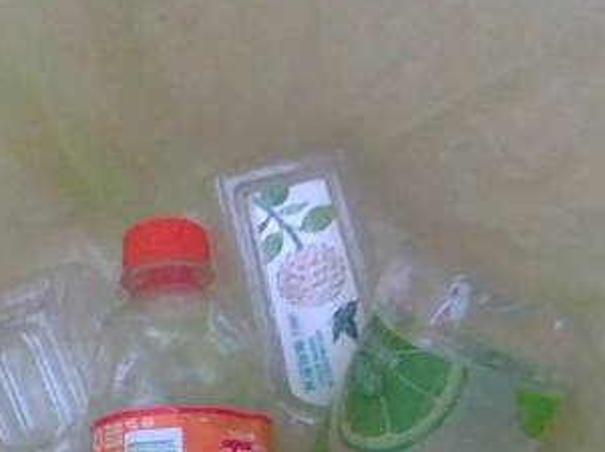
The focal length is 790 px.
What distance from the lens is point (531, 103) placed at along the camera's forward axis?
0.360 m

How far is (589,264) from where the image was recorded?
344 mm

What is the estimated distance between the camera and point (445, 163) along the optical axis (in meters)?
0.352

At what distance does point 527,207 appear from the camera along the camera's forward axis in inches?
13.74

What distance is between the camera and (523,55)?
36.4cm

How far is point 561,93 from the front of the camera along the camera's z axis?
0.361 meters

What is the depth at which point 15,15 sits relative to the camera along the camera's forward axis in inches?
12.54

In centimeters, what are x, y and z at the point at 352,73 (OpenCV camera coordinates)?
(2.3, -6.8, 36.0)

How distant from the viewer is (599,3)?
371mm

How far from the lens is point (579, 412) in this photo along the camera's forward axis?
329 mm
